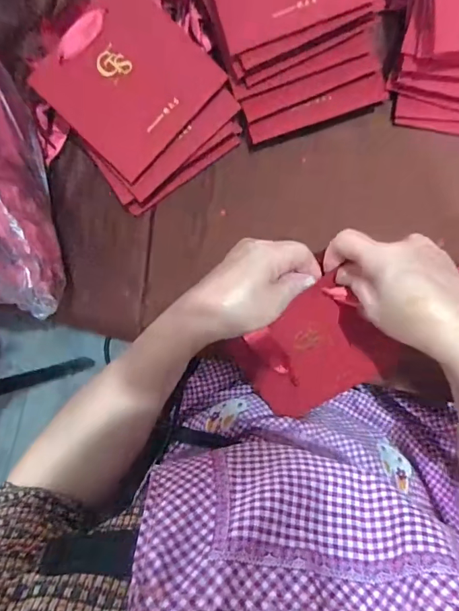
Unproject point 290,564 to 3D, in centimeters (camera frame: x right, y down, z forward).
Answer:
(3.6, 15.0, 23.6)

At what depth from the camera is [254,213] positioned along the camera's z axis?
0.470 m

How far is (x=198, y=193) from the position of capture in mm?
482

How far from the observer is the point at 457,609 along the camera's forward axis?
0.199 m

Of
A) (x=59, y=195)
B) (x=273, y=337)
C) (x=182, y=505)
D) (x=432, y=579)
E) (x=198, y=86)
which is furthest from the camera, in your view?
(x=59, y=195)

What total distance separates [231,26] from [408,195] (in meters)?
0.239

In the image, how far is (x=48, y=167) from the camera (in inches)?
19.87

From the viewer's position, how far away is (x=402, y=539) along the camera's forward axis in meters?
0.244

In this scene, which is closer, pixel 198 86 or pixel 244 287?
pixel 244 287

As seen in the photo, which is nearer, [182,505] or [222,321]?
[182,505]

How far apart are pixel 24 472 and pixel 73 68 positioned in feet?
1.212

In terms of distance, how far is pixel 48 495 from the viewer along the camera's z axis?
330 millimetres

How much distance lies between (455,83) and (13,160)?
0.426 metres

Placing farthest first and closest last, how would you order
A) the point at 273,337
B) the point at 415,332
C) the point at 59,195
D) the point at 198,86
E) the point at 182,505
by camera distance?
the point at 59,195
the point at 198,86
the point at 273,337
the point at 415,332
the point at 182,505

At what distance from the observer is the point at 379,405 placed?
1.540 ft

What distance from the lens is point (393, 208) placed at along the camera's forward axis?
17.79 inches

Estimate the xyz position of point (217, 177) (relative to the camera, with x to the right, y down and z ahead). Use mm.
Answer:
(-9, -136, 482)

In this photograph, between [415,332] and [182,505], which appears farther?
[415,332]

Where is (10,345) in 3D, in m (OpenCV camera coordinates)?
(-0.506, 0.102, 1.049)

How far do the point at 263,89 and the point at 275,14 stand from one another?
0.064m

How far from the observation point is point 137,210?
0.481 meters

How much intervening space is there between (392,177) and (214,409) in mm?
313

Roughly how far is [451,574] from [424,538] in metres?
0.025
